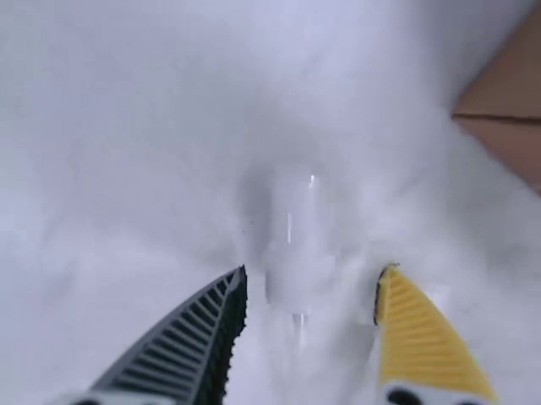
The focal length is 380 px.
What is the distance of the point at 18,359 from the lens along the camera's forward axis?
0.134 m

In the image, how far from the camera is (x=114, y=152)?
0.120m

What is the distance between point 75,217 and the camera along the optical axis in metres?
0.124

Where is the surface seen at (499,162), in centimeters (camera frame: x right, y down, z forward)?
(8.2, -1.5, 13.7)

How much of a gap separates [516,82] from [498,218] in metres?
0.056

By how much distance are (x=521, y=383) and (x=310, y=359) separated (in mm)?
98

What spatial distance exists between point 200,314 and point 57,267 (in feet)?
0.196

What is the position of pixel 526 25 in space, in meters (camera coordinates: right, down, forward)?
(0.080, -0.056, 0.119)

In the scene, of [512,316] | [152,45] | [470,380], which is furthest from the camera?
[512,316]

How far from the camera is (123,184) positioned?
0.123 meters

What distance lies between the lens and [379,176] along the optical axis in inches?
5.24

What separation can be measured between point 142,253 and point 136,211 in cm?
1.5

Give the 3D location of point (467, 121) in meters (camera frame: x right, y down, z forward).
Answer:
(0.063, -0.027, 0.124)

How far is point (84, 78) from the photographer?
11.3cm

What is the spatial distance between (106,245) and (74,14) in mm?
70

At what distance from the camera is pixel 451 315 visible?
153 mm

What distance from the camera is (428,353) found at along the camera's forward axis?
87 millimetres

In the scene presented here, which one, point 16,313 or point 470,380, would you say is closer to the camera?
point 470,380

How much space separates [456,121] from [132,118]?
0.106m

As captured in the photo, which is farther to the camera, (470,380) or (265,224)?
(265,224)

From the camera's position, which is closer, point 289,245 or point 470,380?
point 470,380

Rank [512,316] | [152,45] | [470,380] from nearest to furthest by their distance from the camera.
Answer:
[470,380], [152,45], [512,316]

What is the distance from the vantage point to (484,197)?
0.140 metres
